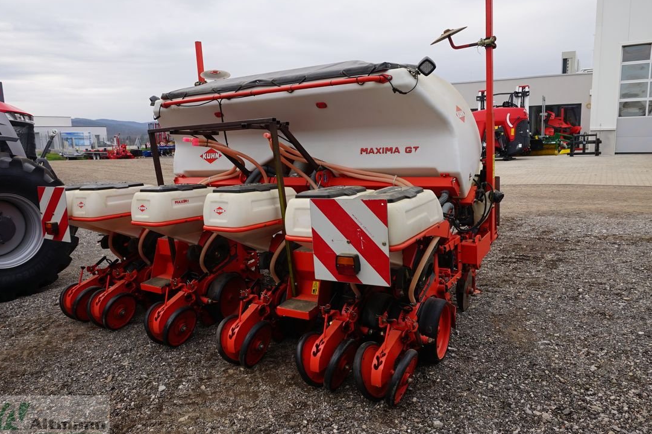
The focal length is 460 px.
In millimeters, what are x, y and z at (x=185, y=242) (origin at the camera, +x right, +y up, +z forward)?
(-1041, -188, 3459)

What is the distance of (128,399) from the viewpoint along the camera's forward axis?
2.60 m

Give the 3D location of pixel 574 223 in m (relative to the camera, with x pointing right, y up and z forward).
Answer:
(3.71, -0.10, 6.92)

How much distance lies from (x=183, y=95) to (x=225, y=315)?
1.81 m

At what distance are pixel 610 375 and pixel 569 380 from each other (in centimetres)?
26

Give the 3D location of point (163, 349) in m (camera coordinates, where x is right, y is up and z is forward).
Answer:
(-1.11, -0.91, 3.18)

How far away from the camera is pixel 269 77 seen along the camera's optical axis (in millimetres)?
3520

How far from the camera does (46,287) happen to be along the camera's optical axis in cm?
456

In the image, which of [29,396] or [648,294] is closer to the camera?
[29,396]

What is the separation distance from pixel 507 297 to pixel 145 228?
10.2 feet

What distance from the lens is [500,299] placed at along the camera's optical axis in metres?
4.02

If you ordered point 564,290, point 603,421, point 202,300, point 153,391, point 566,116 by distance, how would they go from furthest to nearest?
point 566,116, point 564,290, point 202,300, point 153,391, point 603,421

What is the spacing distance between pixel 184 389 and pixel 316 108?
6.87ft

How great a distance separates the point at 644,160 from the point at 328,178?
16.1 metres

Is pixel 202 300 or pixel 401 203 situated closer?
pixel 401 203

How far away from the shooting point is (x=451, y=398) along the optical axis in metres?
2.49

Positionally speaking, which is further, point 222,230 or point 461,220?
point 461,220

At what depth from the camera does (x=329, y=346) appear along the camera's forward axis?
2551 millimetres

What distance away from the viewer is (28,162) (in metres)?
4.30

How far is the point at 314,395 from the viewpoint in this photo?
257 centimetres

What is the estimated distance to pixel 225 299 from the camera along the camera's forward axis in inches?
137

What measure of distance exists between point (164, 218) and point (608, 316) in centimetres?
334

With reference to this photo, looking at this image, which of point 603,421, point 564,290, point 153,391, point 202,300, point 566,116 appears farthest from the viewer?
point 566,116
